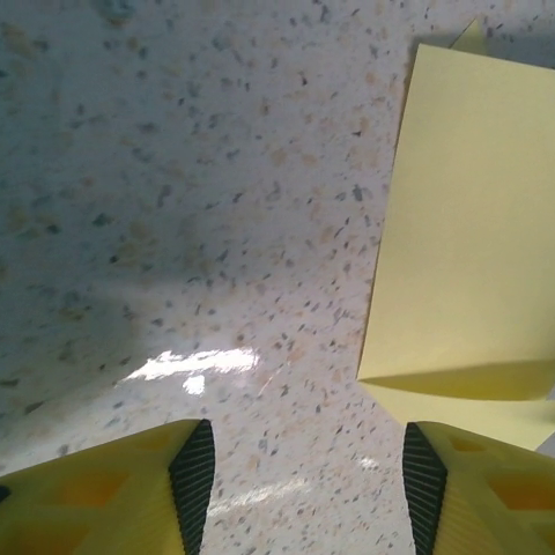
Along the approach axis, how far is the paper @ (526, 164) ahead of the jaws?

Measured along the approach axis, the fingertips are short of the paper @ (526, 164) by 0.083 m.

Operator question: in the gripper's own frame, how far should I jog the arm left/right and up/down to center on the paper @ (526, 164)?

The alignment correction needed for the paper @ (526, 164) in the end effector's frame is 0.072 m to the right and 0.039 m up.

